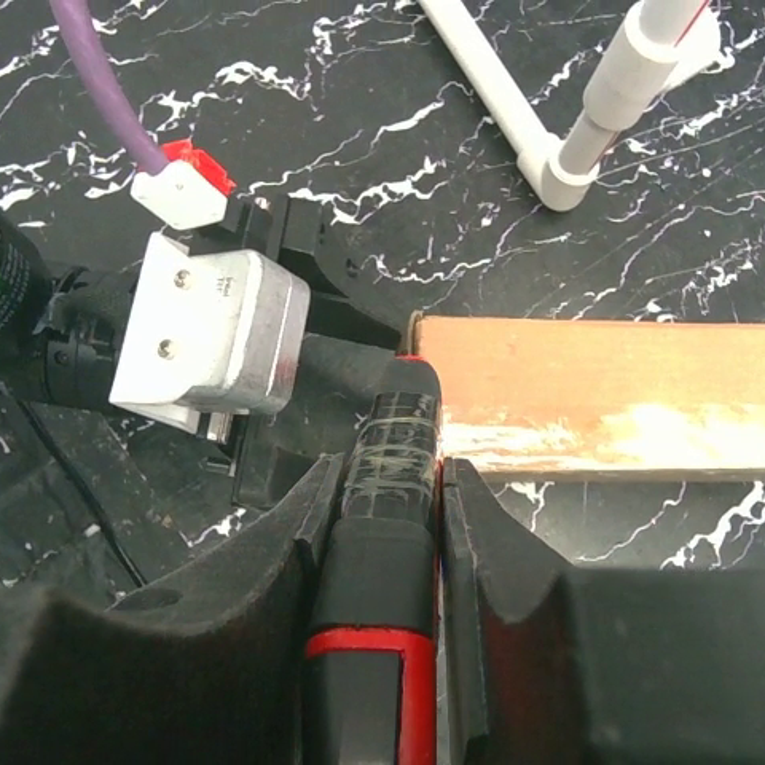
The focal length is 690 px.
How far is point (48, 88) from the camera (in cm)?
47.4
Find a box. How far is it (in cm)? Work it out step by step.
Pixel: (580, 399)
Opposite edges: (717, 478), (721, 325)
Size in the image = sqrt((721 - 717)^2 + (478 - 325)^2) = 153 px
Actual size: about 6.2 cm
Distance = focal length * actual size / size in the image = 690 * 6.2 / 153 = 28.0 cm
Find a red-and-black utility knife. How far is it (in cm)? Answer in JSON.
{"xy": [370, 697], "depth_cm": 9.4}
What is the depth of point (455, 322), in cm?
27.3
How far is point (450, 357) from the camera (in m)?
0.270
